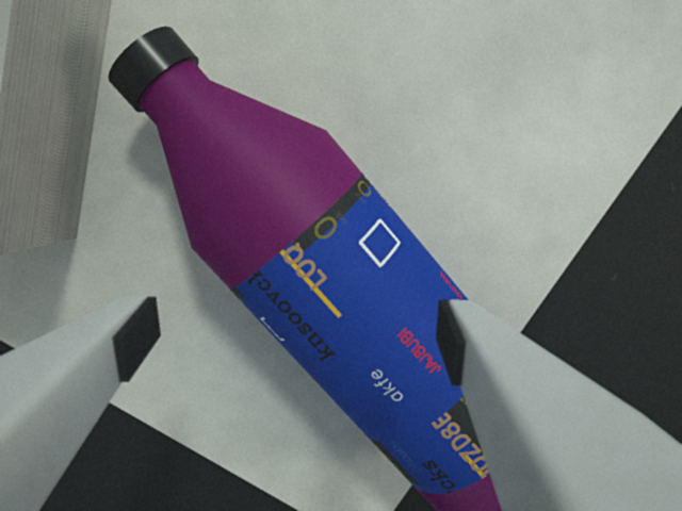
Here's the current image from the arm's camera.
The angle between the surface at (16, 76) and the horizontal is 90 degrees.
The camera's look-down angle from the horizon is 81 degrees.
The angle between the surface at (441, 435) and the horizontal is 13 degrees.
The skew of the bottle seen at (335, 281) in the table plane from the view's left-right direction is 49 degrees.
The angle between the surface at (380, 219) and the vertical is 40 degrees.
